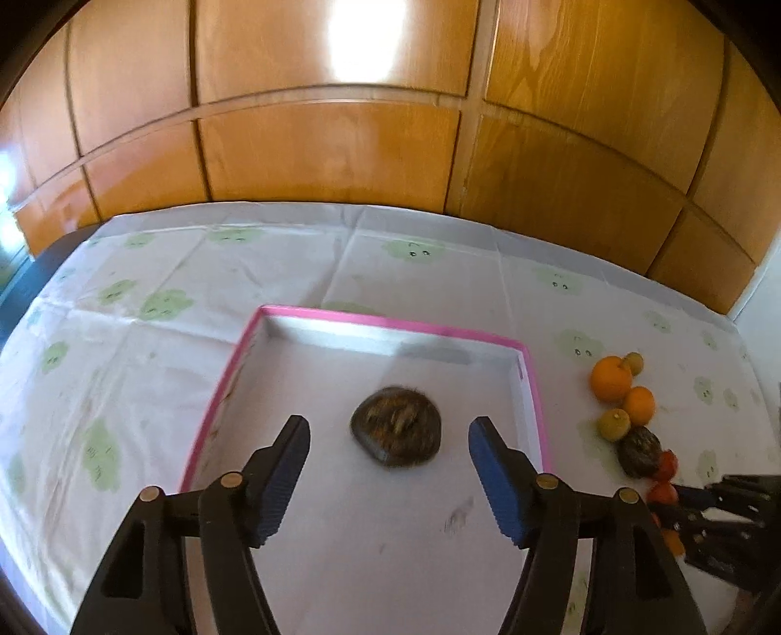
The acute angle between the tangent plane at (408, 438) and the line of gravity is 66 deg.
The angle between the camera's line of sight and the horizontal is 45 deg.
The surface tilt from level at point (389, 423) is 15 deg.
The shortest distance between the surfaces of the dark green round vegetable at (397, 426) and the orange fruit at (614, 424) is 14 cm.
